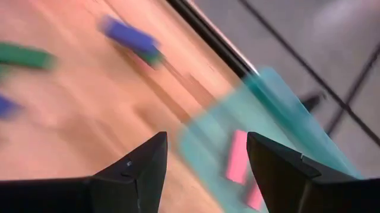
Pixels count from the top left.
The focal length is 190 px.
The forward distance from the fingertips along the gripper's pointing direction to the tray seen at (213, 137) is 174 mm.
